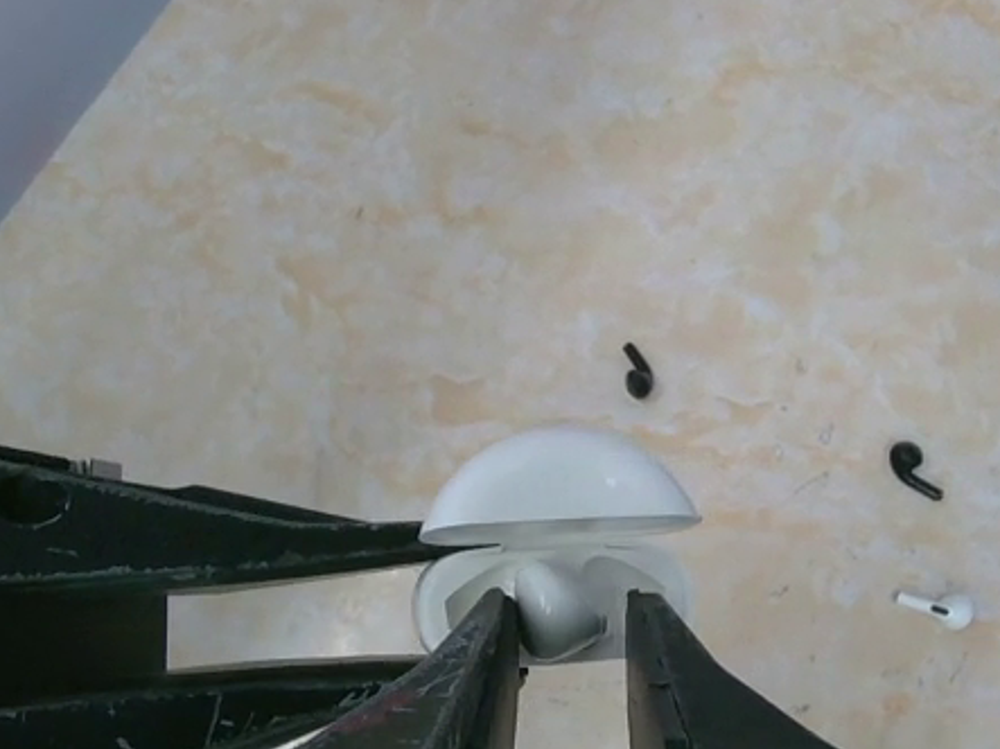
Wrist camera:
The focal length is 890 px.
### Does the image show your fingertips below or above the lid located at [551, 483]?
Below

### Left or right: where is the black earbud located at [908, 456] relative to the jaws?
Right

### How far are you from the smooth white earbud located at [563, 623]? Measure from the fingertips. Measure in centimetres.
0.6 cm

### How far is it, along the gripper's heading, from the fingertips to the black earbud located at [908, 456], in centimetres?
19.9 cm

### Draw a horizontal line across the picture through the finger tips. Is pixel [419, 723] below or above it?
Below

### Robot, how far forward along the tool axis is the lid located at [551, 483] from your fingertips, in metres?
0.013 m

